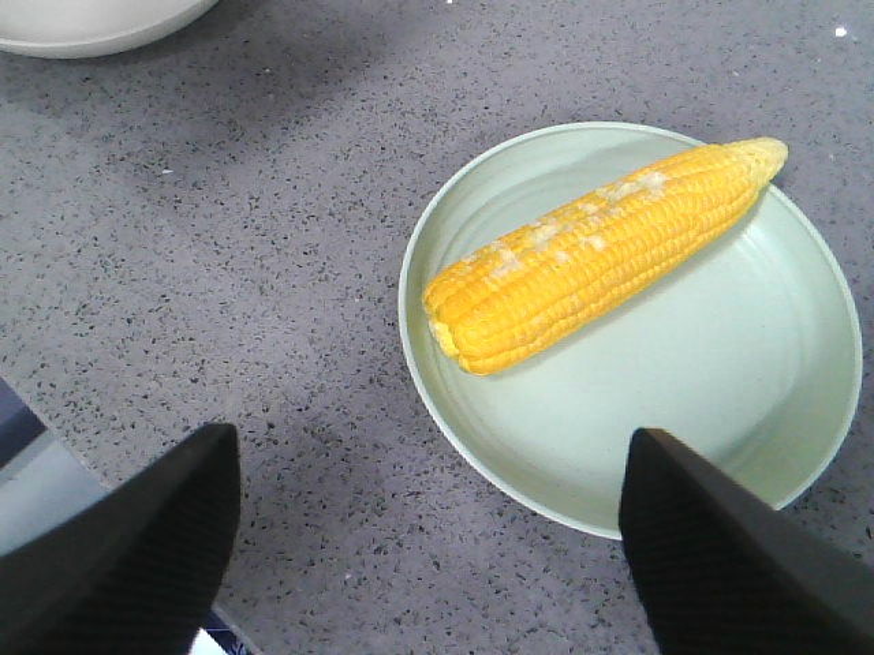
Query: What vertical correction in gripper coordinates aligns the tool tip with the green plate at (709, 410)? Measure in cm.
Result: 7.4 centimetres down.
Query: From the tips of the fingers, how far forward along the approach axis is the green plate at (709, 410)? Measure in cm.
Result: 15.0 centimetres.
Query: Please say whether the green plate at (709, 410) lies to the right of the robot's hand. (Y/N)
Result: Y
